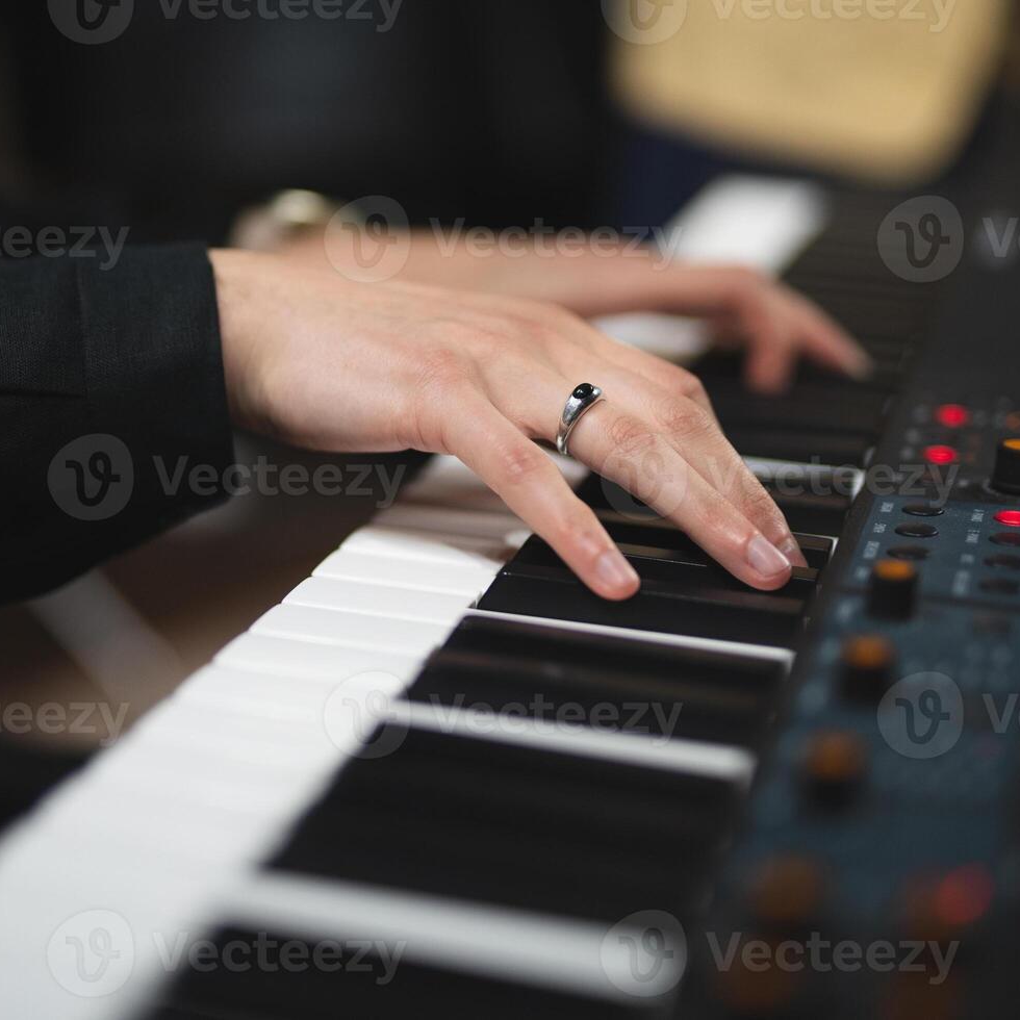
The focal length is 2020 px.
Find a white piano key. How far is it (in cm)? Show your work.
Pixel: (433, 931)
Edges: (234, 893), (623, 994)
Span in pixels = √((623 - 234)² + (994 - 893)²) = 402 px
Actual span ≈ 8.0 cm
Depth = focal length × actual span / span in pixels = 2020 × 8.0 / 402 = 40.2 cm
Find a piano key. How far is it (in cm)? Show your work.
Pixel: (520, 815)
Edges: (305, 820), (728, 820)
Span in pixels = 728 - 305 = 423 px
Actual span ≈ 8.9 cm
Depth = focal length × actual span / span in pixels = 2020 × 8.9 / 423 = 42.5 cm
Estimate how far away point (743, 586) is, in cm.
51.6
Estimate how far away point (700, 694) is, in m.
0.460
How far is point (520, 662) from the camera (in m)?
0.481
